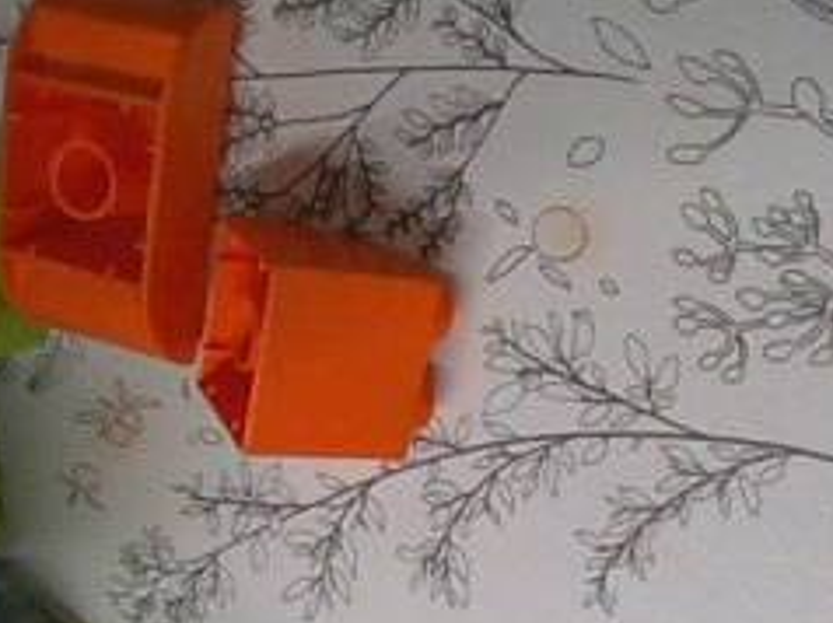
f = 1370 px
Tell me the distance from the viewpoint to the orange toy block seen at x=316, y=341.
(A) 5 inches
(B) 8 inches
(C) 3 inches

B

